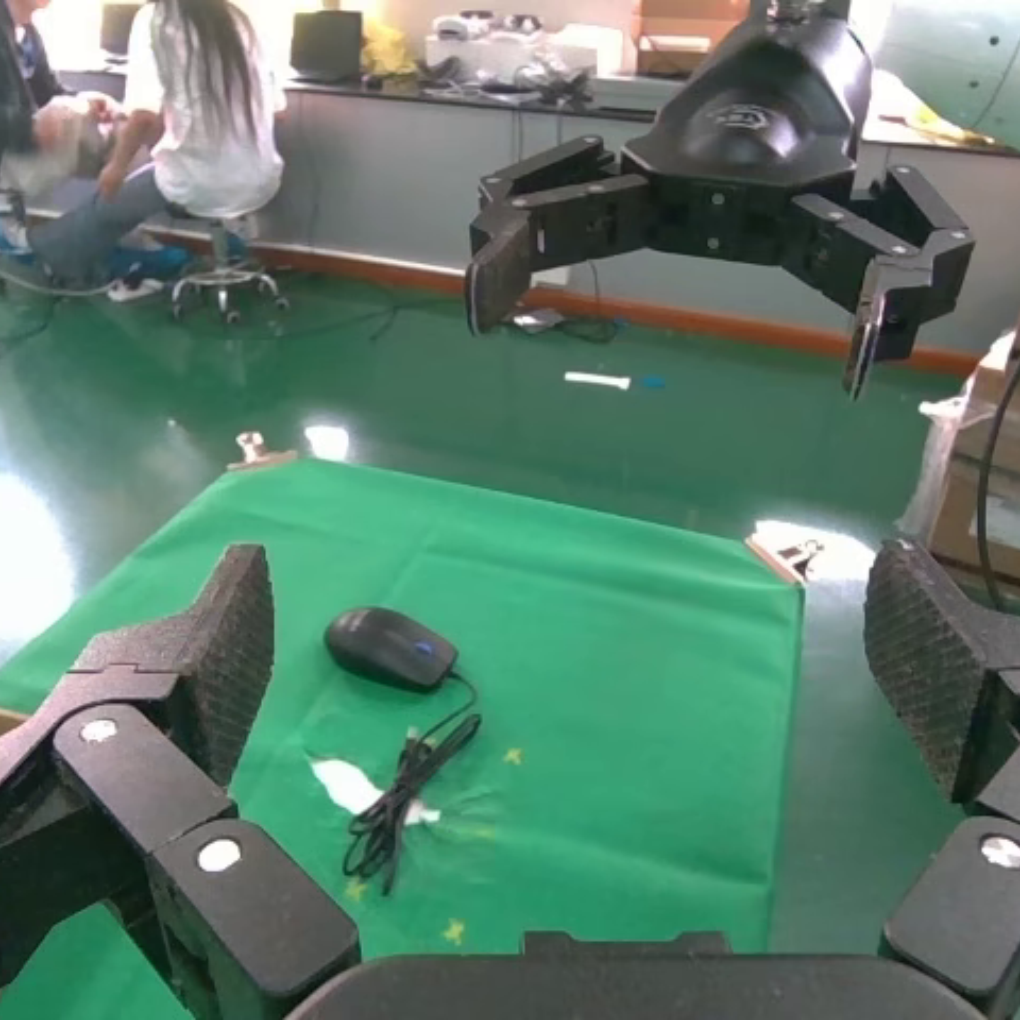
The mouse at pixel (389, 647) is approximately 0.055 m in width.
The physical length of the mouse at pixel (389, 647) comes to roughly 0.101 m.
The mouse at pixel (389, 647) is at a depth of 0.685 m.
